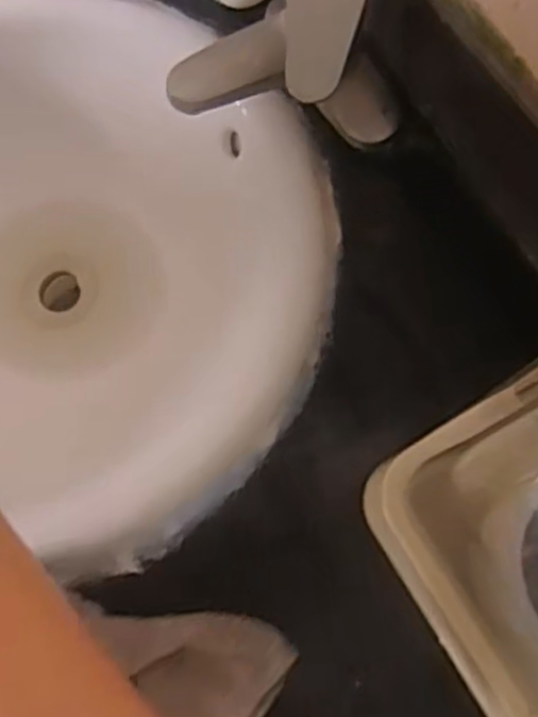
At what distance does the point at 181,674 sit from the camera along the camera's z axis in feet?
1.48

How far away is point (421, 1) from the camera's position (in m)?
0.45

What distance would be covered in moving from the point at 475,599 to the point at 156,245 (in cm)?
34.0

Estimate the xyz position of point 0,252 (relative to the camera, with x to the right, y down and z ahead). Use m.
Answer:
(-0.219, -0.090, 0.616)

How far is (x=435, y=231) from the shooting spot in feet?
1.75

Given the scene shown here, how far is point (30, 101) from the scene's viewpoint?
55.5cm

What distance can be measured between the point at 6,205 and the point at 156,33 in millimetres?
187

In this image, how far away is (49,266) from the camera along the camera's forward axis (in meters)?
0.62

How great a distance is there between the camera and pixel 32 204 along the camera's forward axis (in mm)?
602

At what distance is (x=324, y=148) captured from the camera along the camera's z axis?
0.53 metres

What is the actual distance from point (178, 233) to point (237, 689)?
0.31 meters

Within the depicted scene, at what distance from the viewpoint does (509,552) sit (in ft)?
1.35

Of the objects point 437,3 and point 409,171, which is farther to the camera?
point 409,171

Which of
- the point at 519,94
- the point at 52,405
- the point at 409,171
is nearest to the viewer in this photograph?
the point at 519,94

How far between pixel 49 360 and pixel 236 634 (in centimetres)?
27.3

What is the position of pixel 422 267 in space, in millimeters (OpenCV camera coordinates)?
(107, -68, 538)

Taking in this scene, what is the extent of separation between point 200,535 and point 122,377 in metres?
0.18

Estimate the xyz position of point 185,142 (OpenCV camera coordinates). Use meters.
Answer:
(-0.064, -0.167, 0.562)

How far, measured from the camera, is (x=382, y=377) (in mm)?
519

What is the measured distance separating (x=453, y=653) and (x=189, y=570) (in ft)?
0.50

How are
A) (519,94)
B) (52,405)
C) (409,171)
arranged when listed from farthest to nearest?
(52,405) > (409,171) > (519,94)
